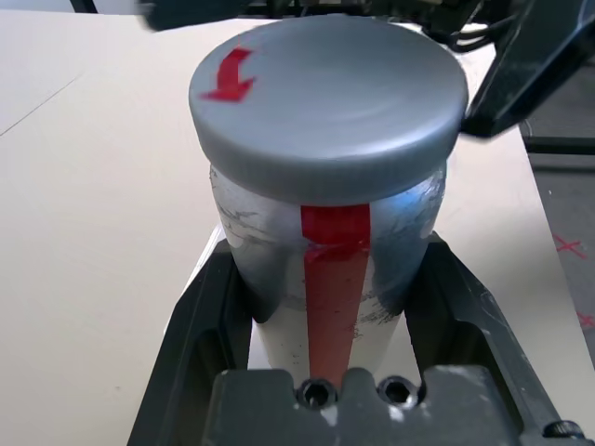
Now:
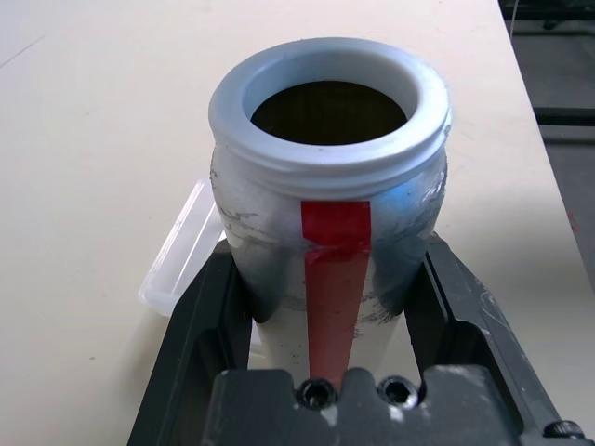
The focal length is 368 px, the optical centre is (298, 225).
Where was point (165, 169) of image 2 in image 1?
[183, 207]
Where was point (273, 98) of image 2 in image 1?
moved
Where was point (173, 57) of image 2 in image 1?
[190, 99]
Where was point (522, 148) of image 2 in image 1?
[518, 188]
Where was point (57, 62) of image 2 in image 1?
[84, 105]
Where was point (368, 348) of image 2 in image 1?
on the gripper
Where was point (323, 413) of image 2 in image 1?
on the gripper
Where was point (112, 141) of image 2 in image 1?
[133, 180]
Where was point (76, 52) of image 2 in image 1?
[102, 95]
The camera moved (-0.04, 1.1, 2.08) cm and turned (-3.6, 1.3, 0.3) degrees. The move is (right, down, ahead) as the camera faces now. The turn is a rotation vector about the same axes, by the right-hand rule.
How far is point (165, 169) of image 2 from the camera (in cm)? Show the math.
Same point in image 1: (183, 207)
Lens distortion: small
Without the rotation = (183, 207) rotated by (3.6, -1.3, -0.3) degrees = (173, 184)
Disparity in y = 184 - 169 = 15 px
Pixels from centre = 184 - 225 = -41 px
Depth = (focal length * move down - pixels from centre * move ahead) / disparity = (368 * 1.1 - (-41) * 2.08) / 15 = (404.8 - (-85.28)) / 15 = 490.08 / 15 = 32.7 cm
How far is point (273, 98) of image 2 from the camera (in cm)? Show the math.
Same point in image 1: it moved, so can't triangulate
Estimated depth: about 8.5 cm
